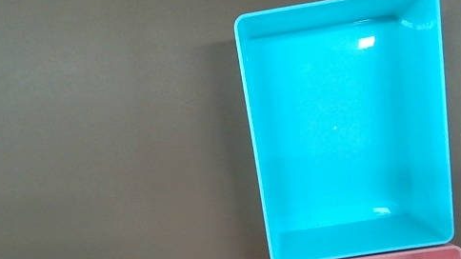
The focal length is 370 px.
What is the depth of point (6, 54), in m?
0.548
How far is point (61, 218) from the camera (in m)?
0.588
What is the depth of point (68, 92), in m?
0.555
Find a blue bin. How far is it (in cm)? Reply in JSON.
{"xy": [343, 72], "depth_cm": 54.1}
